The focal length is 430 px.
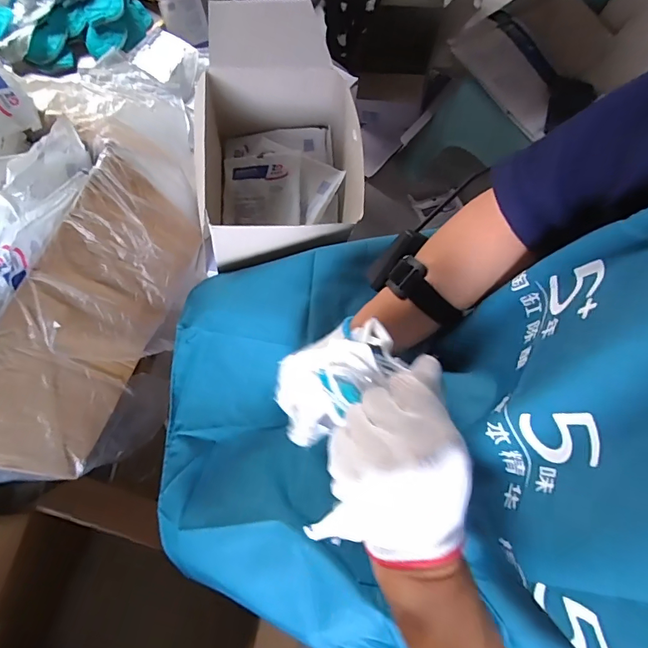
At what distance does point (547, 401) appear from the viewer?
10.96 inches

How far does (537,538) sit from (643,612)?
6.2cm

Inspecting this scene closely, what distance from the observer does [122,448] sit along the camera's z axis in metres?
0.65

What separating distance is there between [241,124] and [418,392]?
61.5 cm

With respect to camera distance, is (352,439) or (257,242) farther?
(257,242)

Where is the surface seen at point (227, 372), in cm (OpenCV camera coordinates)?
(-12.8, 5.9, 55.2)

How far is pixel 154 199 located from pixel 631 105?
51.9 cm

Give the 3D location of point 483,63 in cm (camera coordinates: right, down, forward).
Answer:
(34.9, -58.2, 92.5)

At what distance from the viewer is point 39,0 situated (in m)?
0.98

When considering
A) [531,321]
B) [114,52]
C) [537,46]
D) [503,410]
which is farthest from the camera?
[114,52]

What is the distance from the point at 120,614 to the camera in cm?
80.8

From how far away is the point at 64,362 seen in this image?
51.1cm

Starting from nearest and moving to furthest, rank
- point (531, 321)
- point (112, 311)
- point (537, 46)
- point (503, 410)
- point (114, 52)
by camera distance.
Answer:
point (503, 410), point (531, 321), point (112, 311), point (537, 46), point (114, 52)

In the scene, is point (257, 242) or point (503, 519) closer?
point (503, 519)

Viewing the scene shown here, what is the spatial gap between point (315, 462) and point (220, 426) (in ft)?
0.43

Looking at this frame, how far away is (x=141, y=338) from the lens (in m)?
0.59

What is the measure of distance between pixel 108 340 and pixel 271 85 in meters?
0.46

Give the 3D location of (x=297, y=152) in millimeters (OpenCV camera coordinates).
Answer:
(-48, -298, 702)

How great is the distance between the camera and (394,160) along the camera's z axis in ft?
3.65

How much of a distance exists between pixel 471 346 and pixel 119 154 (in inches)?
18.89

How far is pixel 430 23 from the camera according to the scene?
112.0 cm

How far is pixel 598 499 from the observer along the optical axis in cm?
25.5
